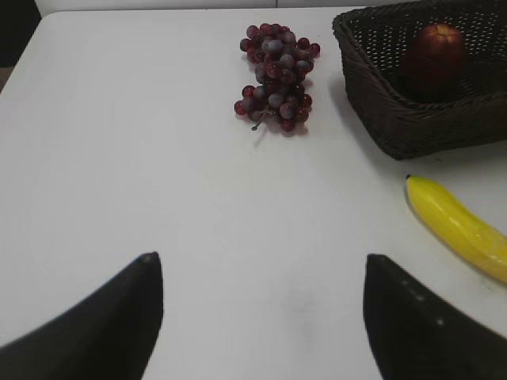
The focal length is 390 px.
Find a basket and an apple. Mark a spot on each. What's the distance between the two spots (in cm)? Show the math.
Basket: pixel (409, 128), depth ≈ 40.1 cm
Apple: pixel (433, 61), depth ≈ 46.1 cm
Difference in the image plane ≈ 10.1 cm
Depth difference = 46.1 - 40.1 = 6.0 cm
Total distance = sqrt(difference in the image plane^2 + depth difference^2) = sqrt(10.1^2 + 6.0^2) = 11.7 cm
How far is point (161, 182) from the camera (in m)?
0.42
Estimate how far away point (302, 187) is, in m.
0.43
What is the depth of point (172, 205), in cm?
40.7
